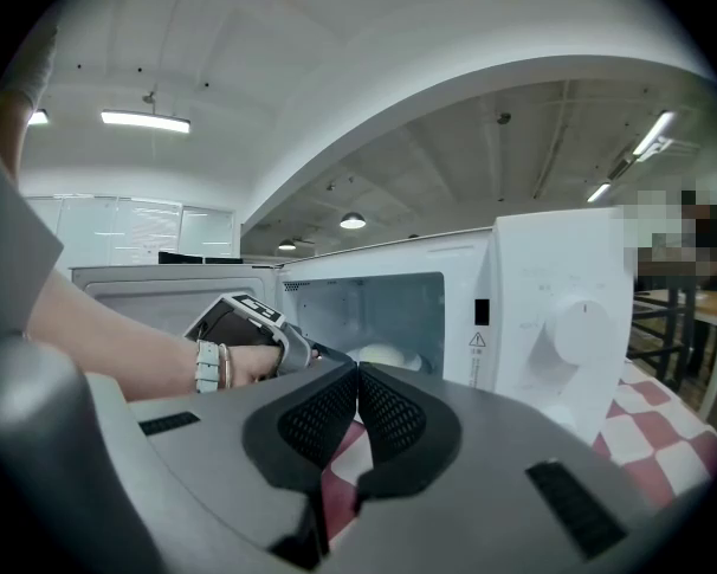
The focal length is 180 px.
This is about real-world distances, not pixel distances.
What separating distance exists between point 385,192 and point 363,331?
3945 mm

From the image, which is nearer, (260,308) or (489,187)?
(260,308)

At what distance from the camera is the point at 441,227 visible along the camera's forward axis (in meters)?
4.706

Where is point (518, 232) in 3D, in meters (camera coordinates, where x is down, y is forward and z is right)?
(-0.033, 0.085, 0.100)

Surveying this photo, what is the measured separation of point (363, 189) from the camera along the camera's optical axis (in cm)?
357.1

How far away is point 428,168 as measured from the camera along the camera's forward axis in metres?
2.978

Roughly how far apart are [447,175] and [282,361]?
432.4 cm

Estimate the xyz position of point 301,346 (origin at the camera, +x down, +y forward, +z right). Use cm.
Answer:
(5.6, 16.1, -5.4)

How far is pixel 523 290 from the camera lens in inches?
3.37

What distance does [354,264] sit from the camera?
0.209 metres

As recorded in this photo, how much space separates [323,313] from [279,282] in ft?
0.466

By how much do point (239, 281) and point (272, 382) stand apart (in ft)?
0.821

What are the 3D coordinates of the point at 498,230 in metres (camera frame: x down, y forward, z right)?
(-0.036, 0.094, 0.091)

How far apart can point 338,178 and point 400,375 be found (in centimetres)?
373.8

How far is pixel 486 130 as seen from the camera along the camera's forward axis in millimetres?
1788

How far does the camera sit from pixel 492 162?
246.4 centimetres

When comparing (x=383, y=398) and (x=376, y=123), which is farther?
(x=376, y=123)

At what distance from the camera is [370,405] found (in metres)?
0.092

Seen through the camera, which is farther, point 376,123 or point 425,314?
point 376,123

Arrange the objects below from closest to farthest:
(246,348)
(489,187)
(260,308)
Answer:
(246,348), (260,308), (489,187)

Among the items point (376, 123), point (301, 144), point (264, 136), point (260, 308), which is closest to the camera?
point (260, 308)

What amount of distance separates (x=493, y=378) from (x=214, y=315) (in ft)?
0.798

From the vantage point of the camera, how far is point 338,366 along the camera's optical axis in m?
0.100
